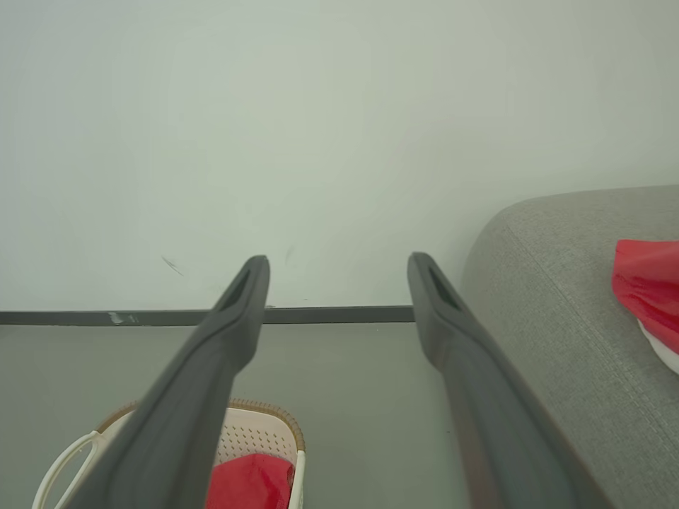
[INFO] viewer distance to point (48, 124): 22.0 inches
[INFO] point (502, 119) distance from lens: 20.4 inches
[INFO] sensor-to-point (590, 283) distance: 12.6 inches
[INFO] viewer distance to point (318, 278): 27.8 inches
